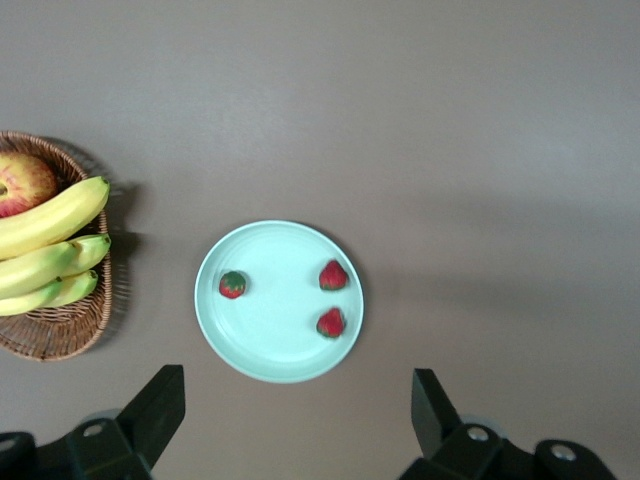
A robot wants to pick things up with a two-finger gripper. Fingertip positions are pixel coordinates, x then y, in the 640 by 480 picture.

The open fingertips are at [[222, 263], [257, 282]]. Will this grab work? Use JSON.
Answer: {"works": true}

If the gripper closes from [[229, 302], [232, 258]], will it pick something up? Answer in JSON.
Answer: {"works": true}

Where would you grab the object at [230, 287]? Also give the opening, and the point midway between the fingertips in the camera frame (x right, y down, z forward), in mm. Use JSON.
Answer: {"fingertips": [[219, 266], [251, 296]], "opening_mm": 52, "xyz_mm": [-104, 44, 464]}

